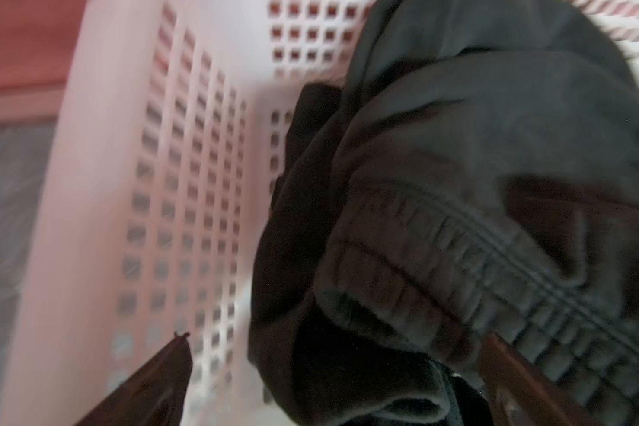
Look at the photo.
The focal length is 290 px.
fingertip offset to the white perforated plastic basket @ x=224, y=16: Left by 55 millimetres / up by 93 millimetres / forward by 110 millimetres
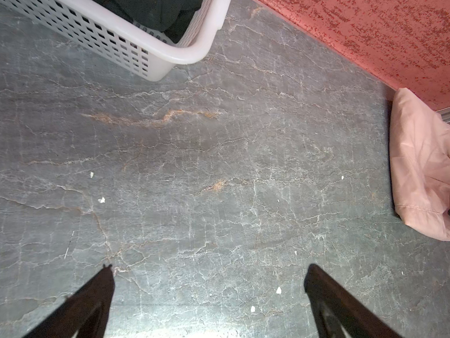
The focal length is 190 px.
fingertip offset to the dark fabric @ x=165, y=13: Left by 47 millimetres / up by 134 millimetres / forward by 206 millimetres
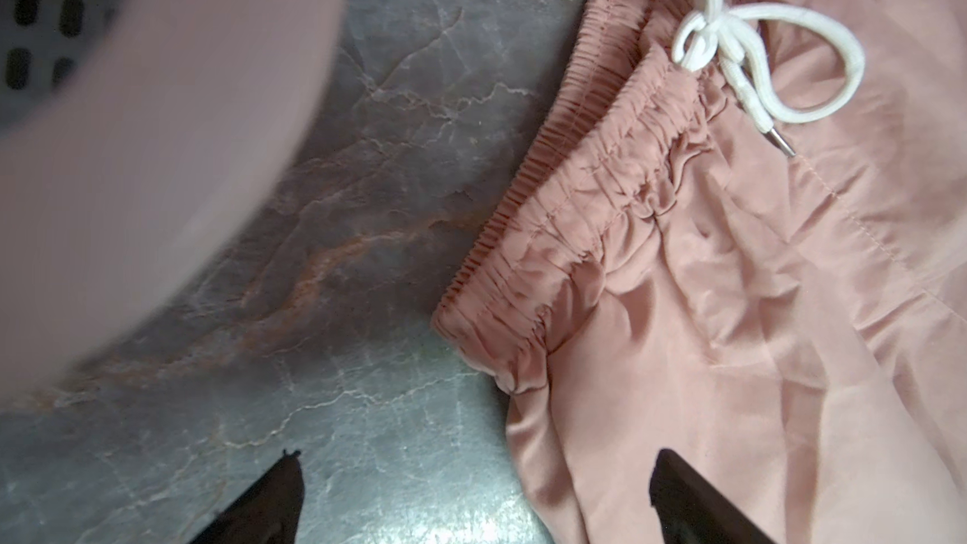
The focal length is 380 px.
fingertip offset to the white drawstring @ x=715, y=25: Right by 91 millimetres / up by 97 millimetres / forward by 101 millimetres
